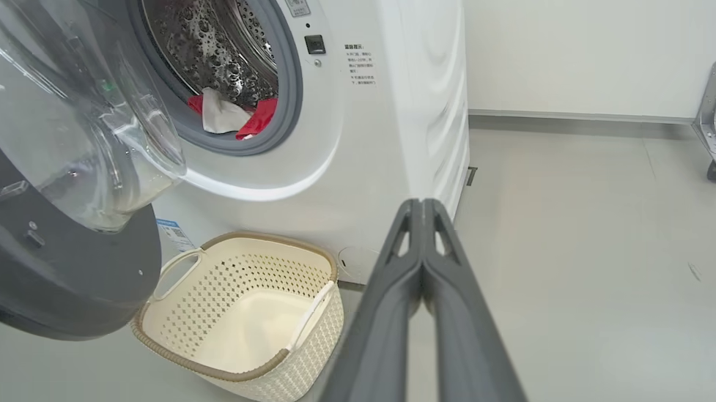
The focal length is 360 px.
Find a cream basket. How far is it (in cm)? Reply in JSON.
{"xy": [291, 367], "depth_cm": 50.3}
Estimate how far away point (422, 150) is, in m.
0.54
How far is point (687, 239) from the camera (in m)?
0.70
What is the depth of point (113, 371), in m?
0.64
